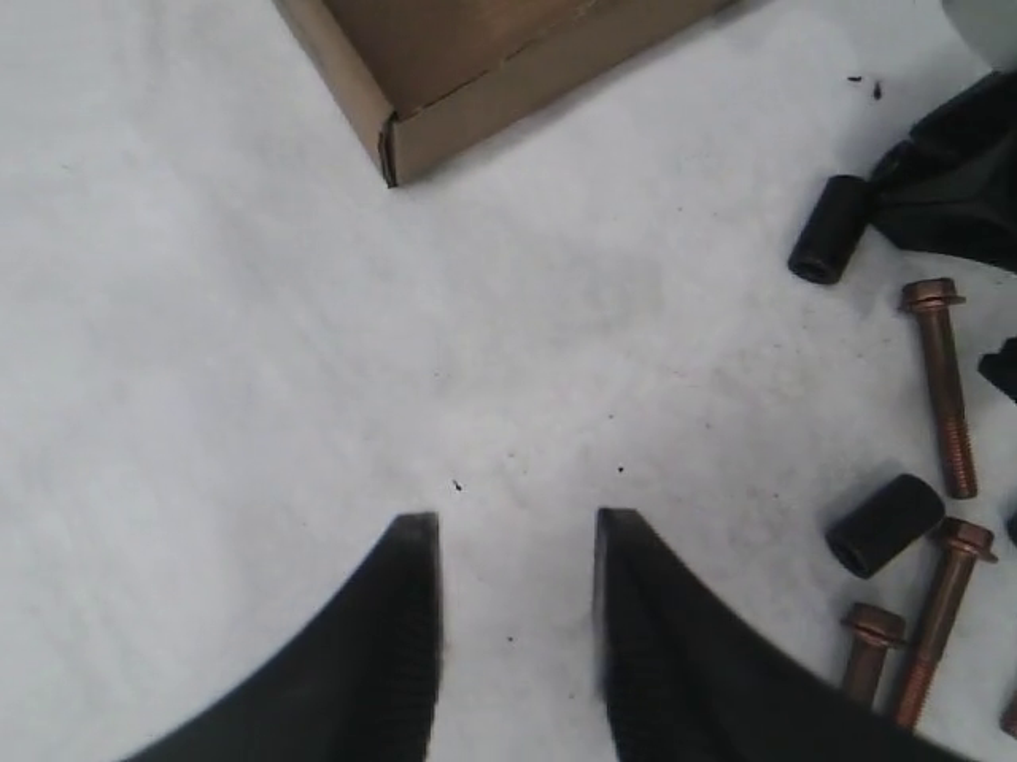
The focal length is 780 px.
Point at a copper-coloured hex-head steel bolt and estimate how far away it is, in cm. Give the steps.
Position in the image: (930, 300)
Edge pixels: (931, 280), (948, 493)
Apparent size = sqrt((948 - 931)^2 + (493 - 280)^2) = 214 px
Actual size ≈ 7.0 cm
Depth = focal length * actual size / apparent size = 780 * 7.0 / 214 = 25.5 cm
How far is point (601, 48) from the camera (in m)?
0.24
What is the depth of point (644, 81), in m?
0.27
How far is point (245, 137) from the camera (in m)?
0.25
